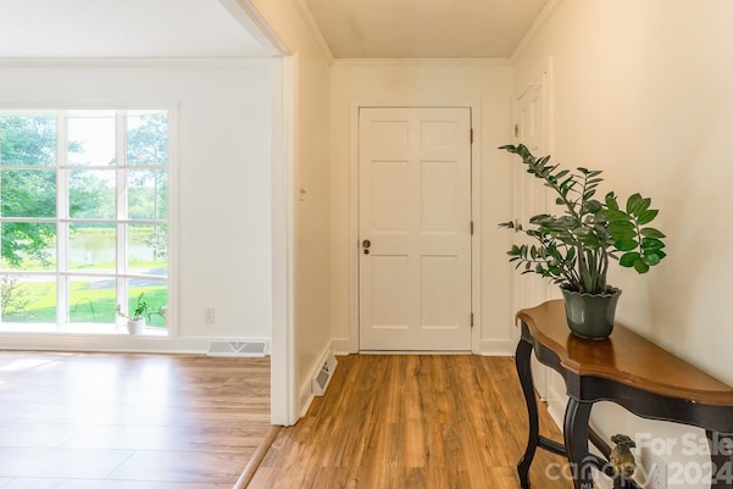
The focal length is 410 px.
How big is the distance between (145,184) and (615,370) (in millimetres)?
3699

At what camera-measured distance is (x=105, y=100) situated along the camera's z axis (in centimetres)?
348

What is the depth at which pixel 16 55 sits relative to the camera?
133 inches

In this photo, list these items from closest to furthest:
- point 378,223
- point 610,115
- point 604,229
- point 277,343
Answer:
point 604,229 < point 610,115 < point 277,343 < point 378,223

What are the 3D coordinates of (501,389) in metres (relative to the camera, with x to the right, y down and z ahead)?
(0.91, 0.97, 2.70)

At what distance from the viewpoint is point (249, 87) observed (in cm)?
342

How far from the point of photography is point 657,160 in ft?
4.51

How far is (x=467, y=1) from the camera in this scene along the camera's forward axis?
2.39m

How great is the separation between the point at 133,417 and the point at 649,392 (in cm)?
256

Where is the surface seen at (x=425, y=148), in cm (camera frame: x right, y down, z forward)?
(48, -79, 333)

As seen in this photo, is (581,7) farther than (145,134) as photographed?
No

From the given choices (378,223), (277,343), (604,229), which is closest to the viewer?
(604,229)

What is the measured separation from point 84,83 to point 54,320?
210 centimetres

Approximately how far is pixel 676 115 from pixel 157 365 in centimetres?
354

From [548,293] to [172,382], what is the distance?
259 cm

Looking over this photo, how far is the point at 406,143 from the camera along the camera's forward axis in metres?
3.34

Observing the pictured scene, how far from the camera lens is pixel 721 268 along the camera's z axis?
1.08 meters

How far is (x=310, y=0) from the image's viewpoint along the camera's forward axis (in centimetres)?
238

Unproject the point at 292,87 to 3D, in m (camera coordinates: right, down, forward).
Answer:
(-0.40, -0.85, 2.21)

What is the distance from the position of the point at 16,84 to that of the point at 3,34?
2.22ft

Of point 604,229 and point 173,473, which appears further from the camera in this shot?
point 173,473

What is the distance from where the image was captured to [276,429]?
7.24 feet
